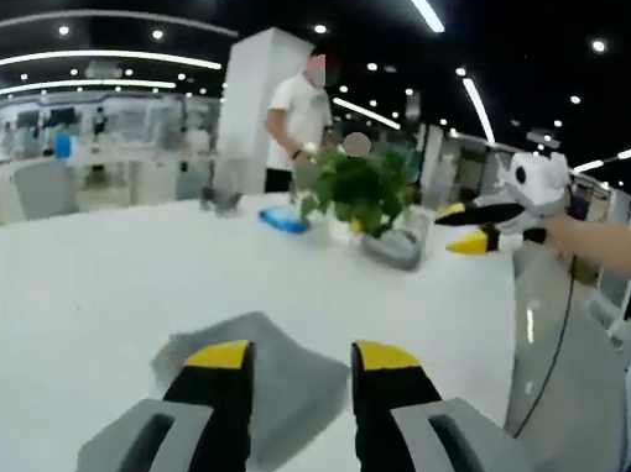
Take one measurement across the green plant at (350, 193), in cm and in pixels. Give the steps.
Physical span ≈ 29.7 cm
Edges: (302, 193), (408, 193)
Span in the image = 408 − 302 = 106 px
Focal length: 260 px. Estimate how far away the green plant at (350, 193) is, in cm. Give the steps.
Distance = focal length × physical span / span in the image = 260 × 29.7 / 106 = 72.8 cm
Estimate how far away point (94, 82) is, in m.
3.229
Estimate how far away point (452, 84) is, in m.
3.402
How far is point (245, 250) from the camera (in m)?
0.679
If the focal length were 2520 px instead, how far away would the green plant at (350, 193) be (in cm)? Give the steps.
Distance = focal length × physical span / span in the image = 2520 × 29.7 / 106 = 706.1 cm
